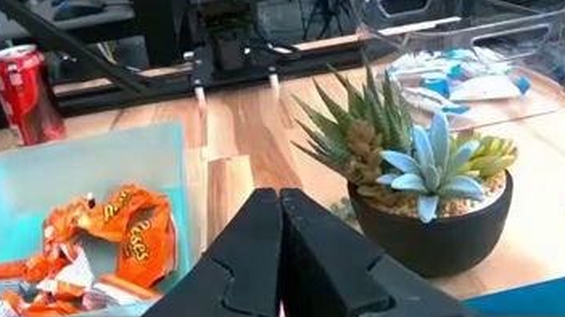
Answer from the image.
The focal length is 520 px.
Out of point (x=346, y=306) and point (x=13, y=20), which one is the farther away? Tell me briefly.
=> For point (x=346, y=306) versus point (x=13, y=20), the deeper object is point (x=13, y=20).
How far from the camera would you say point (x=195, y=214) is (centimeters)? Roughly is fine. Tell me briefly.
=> Point (x=195, y=214) has a depth from the camera of 46 centimetres.
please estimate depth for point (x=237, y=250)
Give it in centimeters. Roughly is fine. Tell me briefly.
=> Point (x=237, y=250) sits 8 centimetres from the camera.
